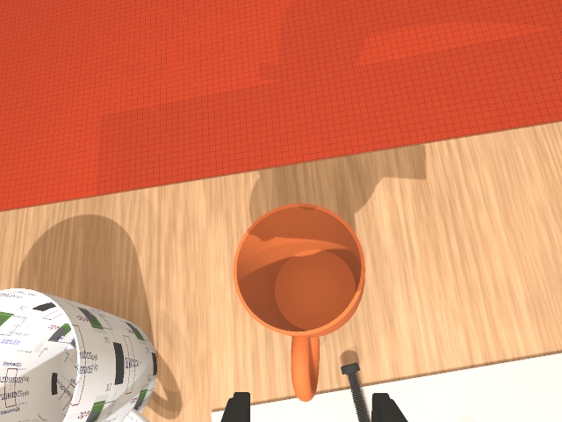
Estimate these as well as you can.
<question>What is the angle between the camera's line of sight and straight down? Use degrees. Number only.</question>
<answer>22</answer>
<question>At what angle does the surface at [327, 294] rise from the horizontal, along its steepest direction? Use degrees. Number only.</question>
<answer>0</answer>
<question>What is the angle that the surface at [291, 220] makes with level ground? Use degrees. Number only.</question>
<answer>89</answer>
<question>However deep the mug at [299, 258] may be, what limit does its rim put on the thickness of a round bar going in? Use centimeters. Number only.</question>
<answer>6.9</answer>
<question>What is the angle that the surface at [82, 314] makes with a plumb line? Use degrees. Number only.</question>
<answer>3</answer>
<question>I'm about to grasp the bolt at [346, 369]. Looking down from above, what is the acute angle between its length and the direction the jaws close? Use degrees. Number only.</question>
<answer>77</answer>
